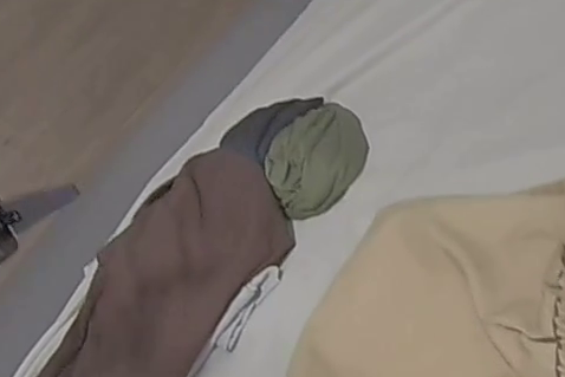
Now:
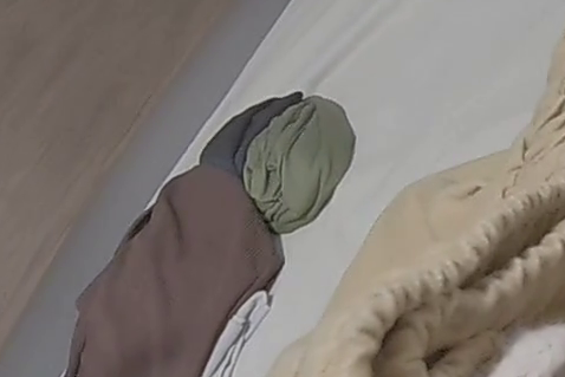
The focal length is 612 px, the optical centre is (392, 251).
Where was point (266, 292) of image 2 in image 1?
[277, 268]
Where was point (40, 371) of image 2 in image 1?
[33, 315]
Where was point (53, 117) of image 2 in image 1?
[77, 79]
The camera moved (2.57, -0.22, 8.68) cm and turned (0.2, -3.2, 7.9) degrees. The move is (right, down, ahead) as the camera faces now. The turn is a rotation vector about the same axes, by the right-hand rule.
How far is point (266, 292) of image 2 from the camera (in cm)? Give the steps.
In image 1: (277, 268)
Lens distortion: small
Corrected for the turn = (277, 268) rotated by (-0.2, 3.2, -7.9) degrees = (315, 283)
Shift in x = 315 - 266 = 49 px
Pixels from centre = 315 - 392 = -77 px
Depth = (focal length · move right - pixels from centre · move ahead) / shift = (612 · 2.57 - (-77) · 8.68) / 49 = (1572.84 - (-668.36)) / 49 = 2241.2 / 49 = 45.7 cm
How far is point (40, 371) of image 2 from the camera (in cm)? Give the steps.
In image 1: (33, 315)
Lens distortion: too large to triangulate
Depth by eye ≈ 86.7 cm
